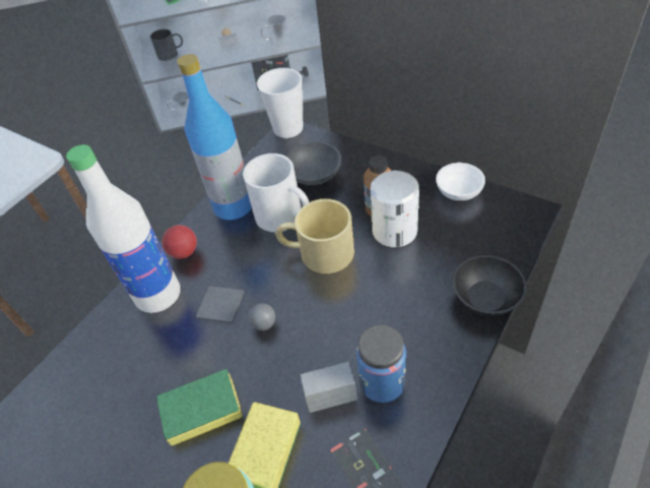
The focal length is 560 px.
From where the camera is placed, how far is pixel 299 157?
108.8 cm

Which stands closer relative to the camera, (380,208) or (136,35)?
(380,208)

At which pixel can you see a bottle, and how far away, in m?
[125, 236], 0.771 m

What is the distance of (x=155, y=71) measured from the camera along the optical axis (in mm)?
2351

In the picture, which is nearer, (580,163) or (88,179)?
(88,179)

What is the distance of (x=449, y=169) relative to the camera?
101.5 cm

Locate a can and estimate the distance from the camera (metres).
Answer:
(394, 207), 0.865 metres

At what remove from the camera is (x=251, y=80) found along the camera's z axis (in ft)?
8.80

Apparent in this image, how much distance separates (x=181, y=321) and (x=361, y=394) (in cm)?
30.8

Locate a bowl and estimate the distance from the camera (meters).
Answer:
(489, 285), 0.870 meters

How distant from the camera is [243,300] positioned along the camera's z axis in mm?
901

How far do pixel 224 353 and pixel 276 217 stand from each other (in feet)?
0.82

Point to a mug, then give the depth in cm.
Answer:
(321, 227), 95.9 cm

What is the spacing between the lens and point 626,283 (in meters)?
1.77

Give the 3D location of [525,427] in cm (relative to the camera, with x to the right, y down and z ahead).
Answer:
(53.9, 49.3, 151.4)

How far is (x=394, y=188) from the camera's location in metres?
0.88

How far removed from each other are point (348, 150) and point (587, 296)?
1.06 meters

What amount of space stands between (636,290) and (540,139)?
0.35m

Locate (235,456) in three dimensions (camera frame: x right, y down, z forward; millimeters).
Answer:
(-113, 267, 707)

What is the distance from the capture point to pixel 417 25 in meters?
1.08

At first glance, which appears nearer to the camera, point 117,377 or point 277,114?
point 117,377
